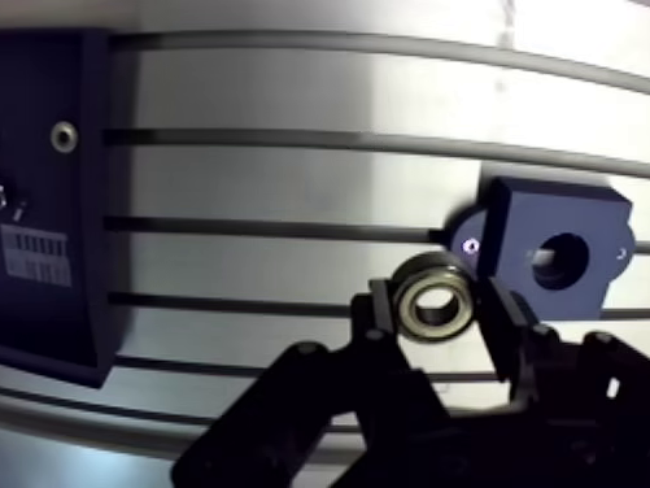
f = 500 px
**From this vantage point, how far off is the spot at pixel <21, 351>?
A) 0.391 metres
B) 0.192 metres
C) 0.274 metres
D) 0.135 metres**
C

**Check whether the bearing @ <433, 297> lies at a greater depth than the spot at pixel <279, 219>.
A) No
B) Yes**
A

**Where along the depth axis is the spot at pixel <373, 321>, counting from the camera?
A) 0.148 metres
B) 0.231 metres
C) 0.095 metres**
A

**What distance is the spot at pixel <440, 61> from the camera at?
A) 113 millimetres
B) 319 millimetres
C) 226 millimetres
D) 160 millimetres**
C

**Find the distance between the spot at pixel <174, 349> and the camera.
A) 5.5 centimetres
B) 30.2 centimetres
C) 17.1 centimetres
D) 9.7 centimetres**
B

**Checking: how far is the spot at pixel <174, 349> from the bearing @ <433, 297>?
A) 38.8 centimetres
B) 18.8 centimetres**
B

